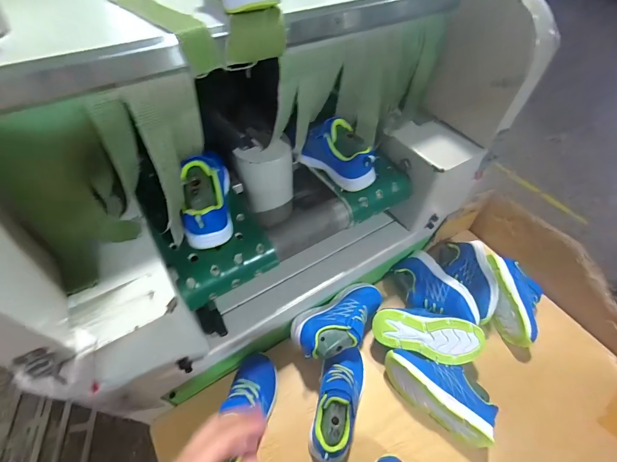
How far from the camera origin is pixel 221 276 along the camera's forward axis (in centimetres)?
42.6

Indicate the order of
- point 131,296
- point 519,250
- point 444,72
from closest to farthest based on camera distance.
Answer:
point 131,296 < point 444,72 < point 519,250

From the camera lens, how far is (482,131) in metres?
0.513

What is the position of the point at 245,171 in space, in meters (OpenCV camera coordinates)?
(-0.106, -0.100, 0.520)

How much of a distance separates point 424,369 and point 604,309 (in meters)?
0.398

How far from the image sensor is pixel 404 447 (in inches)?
19.98

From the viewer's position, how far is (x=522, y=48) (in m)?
0.416

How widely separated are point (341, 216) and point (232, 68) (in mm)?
265

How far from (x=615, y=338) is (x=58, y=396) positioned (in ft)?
2.930

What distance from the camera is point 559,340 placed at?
23.72 inches

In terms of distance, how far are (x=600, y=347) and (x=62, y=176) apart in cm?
93.0

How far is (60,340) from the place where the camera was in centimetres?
29.3

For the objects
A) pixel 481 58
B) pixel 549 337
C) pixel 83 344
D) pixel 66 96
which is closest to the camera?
pixel 66 96

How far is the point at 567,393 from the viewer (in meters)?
0.569

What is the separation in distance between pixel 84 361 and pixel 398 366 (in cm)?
45.4

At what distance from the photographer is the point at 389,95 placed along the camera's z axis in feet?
1.707

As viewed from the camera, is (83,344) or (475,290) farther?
(475,290)

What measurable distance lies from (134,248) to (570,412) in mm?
785

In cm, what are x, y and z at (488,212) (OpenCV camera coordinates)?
(43.1, -4.5, 74.0)

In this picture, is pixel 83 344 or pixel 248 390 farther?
pixel 248 390

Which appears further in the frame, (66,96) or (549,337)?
(549,337)

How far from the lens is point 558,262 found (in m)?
0.632

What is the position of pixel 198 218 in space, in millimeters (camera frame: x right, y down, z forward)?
(-138, -16, 388)
